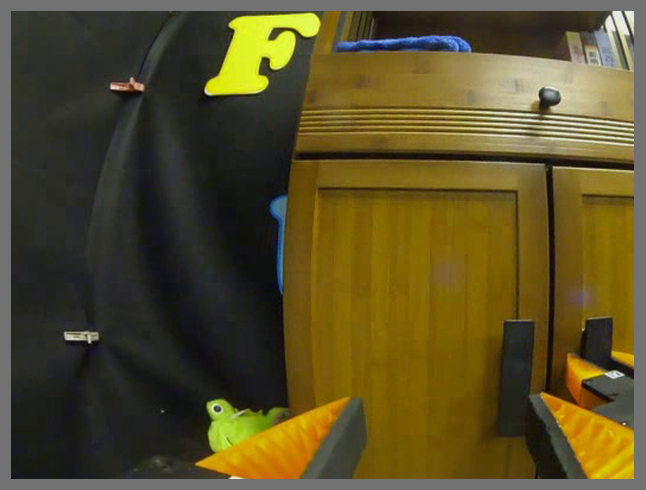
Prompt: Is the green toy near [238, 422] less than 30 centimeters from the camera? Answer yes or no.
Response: no

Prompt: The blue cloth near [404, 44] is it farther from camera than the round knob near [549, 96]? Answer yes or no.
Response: yes

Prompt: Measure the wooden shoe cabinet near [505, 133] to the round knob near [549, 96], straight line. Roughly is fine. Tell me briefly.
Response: About 7 centimeters.

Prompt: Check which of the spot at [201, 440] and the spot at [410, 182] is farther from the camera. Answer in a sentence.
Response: It would be the spot at [201, 440].

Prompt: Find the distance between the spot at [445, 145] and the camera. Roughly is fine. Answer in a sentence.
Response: The spot at [445, 145] sits about 37 centimeters away.

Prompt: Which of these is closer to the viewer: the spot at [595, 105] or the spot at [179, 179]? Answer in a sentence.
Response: The spot at [595, 105] is closer.

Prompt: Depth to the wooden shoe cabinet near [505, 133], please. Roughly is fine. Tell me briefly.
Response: Around 35 centimeters.

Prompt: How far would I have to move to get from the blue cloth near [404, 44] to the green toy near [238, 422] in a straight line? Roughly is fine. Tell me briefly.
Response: About 66 centimeters.

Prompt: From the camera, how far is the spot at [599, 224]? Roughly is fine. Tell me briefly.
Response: 32 centimeters or so.

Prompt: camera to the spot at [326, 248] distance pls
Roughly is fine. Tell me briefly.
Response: Depth: 40 centimeters.

